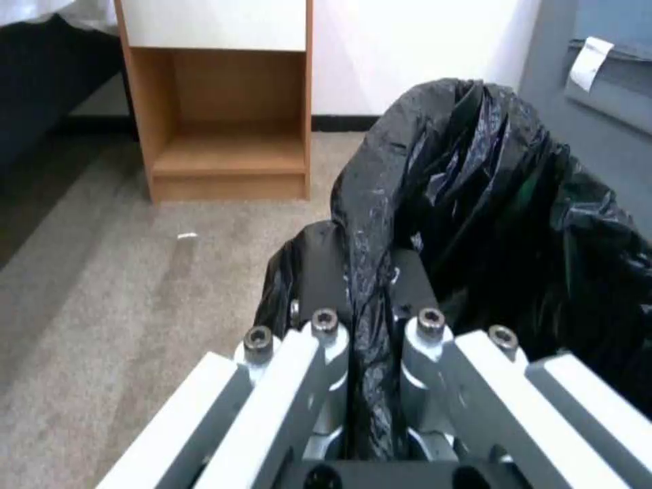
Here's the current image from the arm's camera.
Input: Which one is less deep in the scene, the point at (408, 263) or the point at (197, 180)?
Output: the point at (408, 263)
Input: Estimate depth: the point at (30, 143). (Unit: inches)
Output: 22.1 inches
Input: For the point at (511, 71) and the point at (239, 309), which is farther from the camera?
Output: the point at (511, 71)
